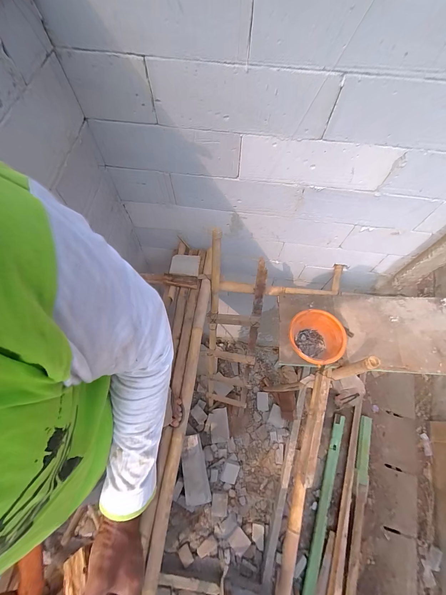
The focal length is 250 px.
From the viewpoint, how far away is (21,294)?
4.33 inches

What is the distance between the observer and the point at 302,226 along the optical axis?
141.4cm

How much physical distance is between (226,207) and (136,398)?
1.196m

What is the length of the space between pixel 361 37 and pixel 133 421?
108.2 cm

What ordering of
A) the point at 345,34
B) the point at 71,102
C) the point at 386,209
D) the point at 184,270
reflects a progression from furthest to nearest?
1. the point at 184,270
2. the point at 386,209
3. the point at 71,102
4. the point at 345,34

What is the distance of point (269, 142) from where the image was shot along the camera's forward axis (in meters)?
0.993

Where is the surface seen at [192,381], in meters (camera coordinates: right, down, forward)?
(-0.162, 0.443, 1.326)

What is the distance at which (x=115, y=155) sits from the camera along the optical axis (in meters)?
1.141

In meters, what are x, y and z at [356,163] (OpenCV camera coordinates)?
(0.552, -0.552, 1.043)

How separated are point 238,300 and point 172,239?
994mm

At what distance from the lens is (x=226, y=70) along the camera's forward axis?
0.806 m

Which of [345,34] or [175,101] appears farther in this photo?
[175,101]

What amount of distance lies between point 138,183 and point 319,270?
130.5 cm

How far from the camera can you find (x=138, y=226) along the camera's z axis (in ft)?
5.167

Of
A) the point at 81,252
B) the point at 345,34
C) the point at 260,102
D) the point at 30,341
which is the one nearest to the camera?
the point at 30,341

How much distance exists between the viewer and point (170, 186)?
1272mm

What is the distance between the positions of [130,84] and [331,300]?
1.358 metres

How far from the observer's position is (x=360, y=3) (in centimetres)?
64.8

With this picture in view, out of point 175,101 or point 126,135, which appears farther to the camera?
point 126,135

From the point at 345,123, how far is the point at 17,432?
1.176m

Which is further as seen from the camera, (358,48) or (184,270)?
(184,270)

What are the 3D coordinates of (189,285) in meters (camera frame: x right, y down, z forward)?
(-0.200, -0.069, 1.500)

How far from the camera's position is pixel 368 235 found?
1.422m
